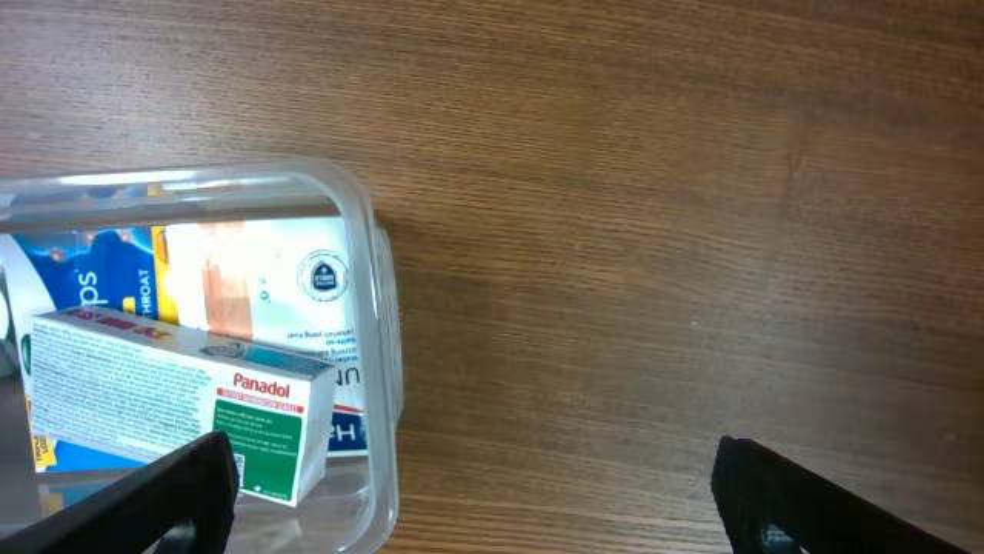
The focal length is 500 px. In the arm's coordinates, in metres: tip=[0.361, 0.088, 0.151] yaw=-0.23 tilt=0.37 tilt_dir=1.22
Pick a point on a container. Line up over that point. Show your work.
Container: pixel (343, 520)
Where the gripper would land: (474, 322)
Error right in the picture ≈ -0.048 m
Error up in the picture ≈ -0.057 m
Picture right, in the arm's axes = (cos(yaw), sin(yaw)) = (cos(-0.23), sin(-0.23)) = (0.974, -0.228)
Picture up, in the arm's axes = (-sin(yaw), cos(yaw)) = (0.228, 0.974)
Move = error right · picture right + error up · picture up = -0.048 · (0.974, -0.228) + (-0.057) · (0.228, 0.974) = (-0.060, -0.045) m
Target = tip + move = (0.361, 0.088) + (-0.060, -0.045) = (0.301, 0.043) m
Length of the move = √((-0.060)² + (-0.045)²) = 0.075 m
Lined up already (within 0.02 m)? 0.075 ≥ 0.02, so no
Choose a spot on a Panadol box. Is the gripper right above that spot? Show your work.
Panadol box: pixel (145, 382)
Where the gripper would land: (474, 322)
Error right in the picture ≈ -0.125 m
Error up in the picture ≈ -0.012 m
Picture right, in the arm's axes = (cos(yaw), sin(yaw)) = (cos(-0.23), sin(-0.23)) = (0.974, -0.228)
Picture up, in the arm's axes = (-sin(yaw), cos(yaw)) = (0.228, 0.974)
Move = error right · picture right + error up · picture up = -0.125 · (0.974, -0.228) + (-0.012) · (0.228, 0.974) = (-0.124, 0.017) m
Target = tip + move = (0.361, 0.088) + (-0.124, 0.017) = (0.237, 0.105) m
Length of the move = √((-0.124)² + 0.017²) = 0.125 m
Lined up (within 0.02 m)? 0.125 ≥ 0.02, so no
